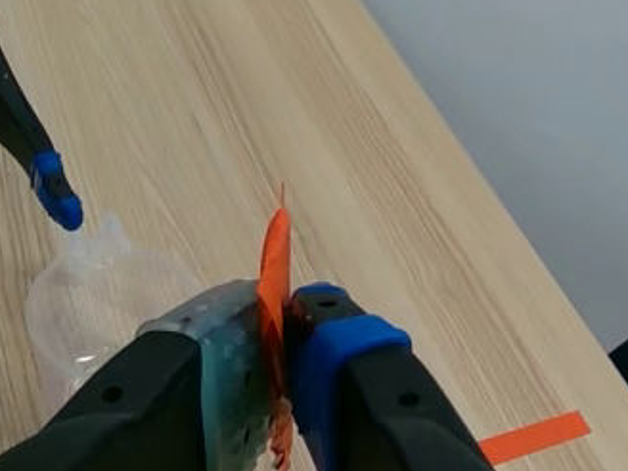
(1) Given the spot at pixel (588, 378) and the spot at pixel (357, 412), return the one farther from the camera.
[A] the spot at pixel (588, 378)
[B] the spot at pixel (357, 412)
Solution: [A]
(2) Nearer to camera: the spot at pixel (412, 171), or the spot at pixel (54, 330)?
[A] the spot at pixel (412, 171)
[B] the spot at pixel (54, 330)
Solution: [B]
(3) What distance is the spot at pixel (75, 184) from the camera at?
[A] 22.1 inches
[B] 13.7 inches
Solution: [A]
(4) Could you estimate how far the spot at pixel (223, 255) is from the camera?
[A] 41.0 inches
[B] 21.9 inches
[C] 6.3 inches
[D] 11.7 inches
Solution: [B]
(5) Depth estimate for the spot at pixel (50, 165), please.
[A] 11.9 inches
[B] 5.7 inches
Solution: [A]
